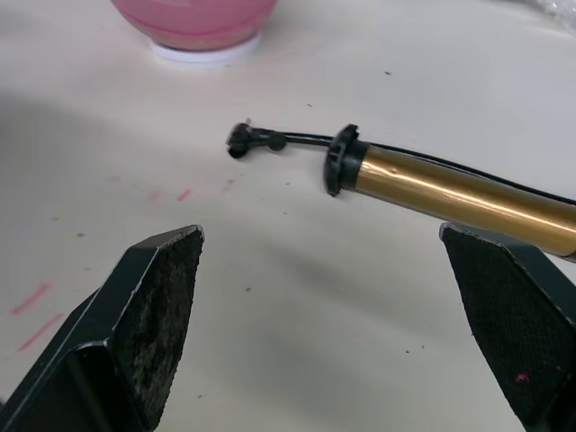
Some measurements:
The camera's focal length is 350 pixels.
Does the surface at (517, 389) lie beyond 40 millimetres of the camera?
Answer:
Yes
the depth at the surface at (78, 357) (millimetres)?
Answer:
55 millimetres
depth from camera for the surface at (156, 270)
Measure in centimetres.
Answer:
7.1 centimetres
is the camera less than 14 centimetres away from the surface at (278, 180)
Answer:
No
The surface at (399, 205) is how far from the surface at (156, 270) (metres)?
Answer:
0.192 metres
